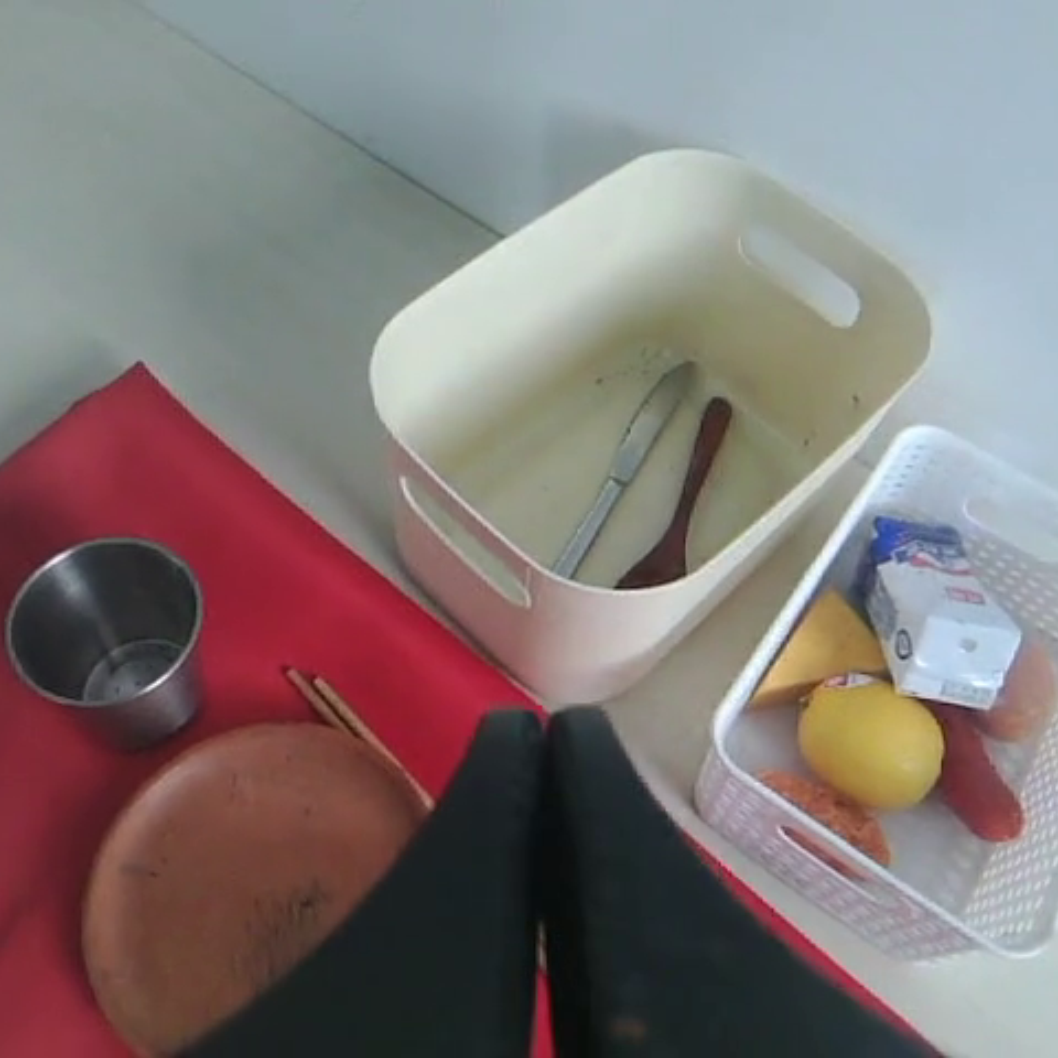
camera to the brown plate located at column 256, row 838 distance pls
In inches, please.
About 19.1 inches.

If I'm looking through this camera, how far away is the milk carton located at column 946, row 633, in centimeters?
About 48.5 centimeters.

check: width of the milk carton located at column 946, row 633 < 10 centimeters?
Yes.

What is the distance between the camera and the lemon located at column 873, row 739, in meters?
About 0.490 meters.

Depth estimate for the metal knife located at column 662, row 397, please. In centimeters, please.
About 64.8 centimeters.

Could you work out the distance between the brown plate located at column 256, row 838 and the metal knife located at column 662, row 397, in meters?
About 0.332 meters.

